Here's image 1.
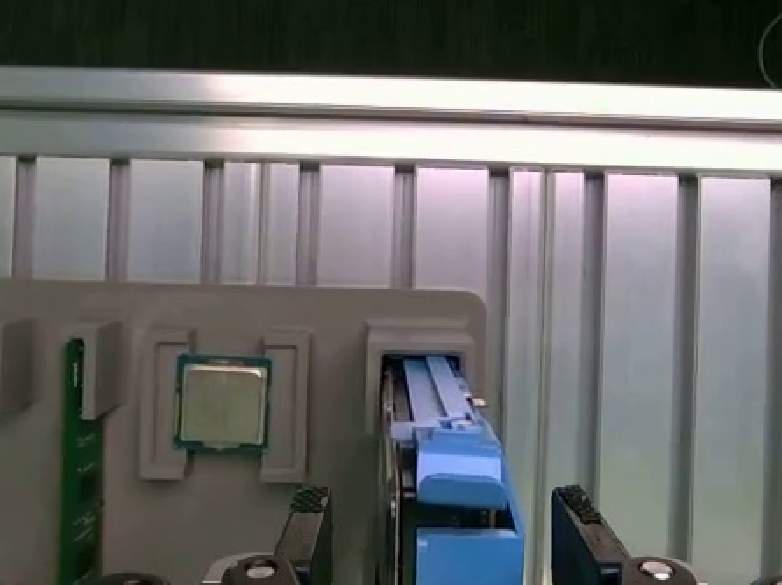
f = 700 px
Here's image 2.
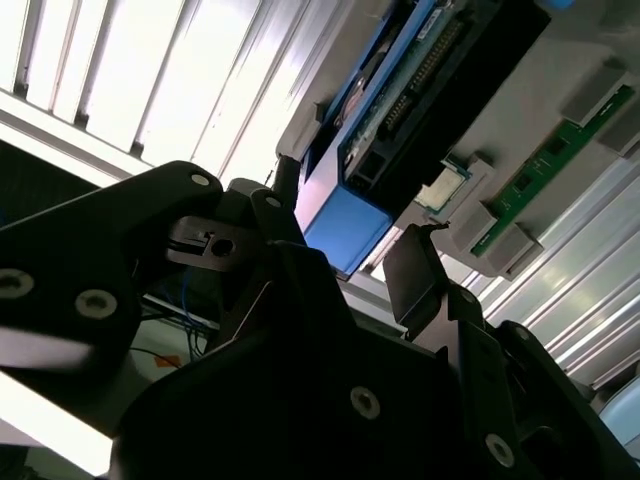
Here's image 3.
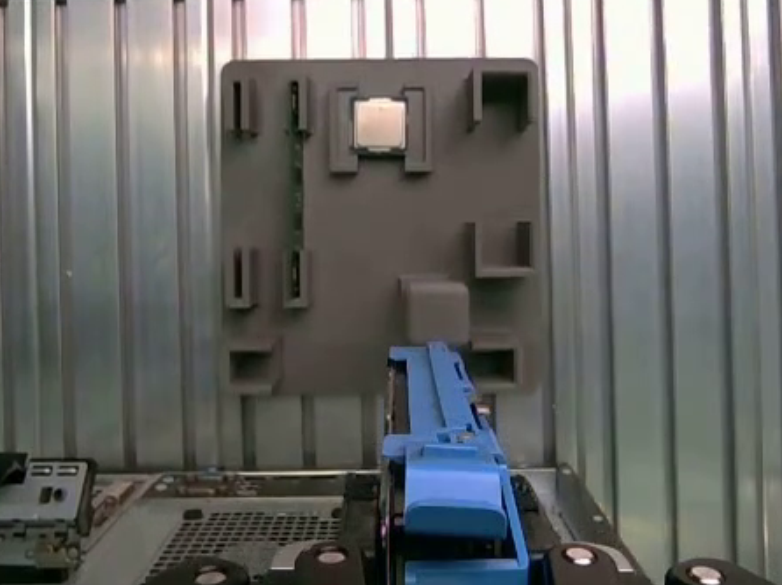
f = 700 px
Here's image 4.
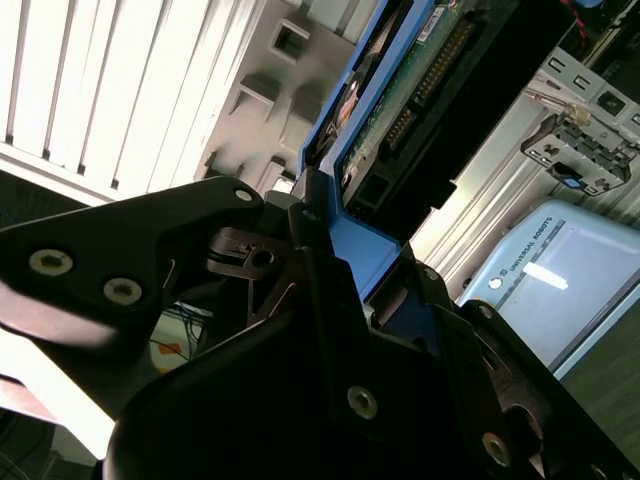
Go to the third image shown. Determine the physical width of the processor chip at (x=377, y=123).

roughly 32 mm

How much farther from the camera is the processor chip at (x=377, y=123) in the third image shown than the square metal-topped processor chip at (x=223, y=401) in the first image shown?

171 mm

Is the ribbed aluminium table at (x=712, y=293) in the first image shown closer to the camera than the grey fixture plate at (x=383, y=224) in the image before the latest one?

yep

